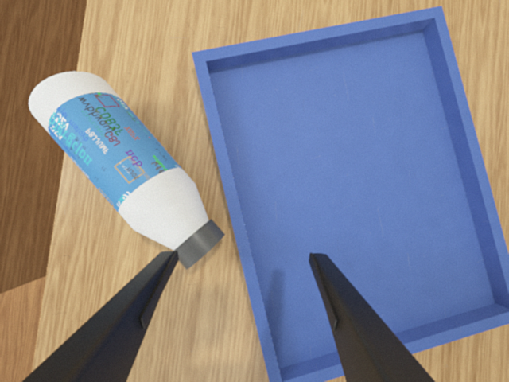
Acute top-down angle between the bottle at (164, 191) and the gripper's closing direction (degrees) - 48°
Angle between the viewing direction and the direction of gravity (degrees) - 4°
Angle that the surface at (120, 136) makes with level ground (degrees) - 31°
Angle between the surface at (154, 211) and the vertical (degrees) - 70°
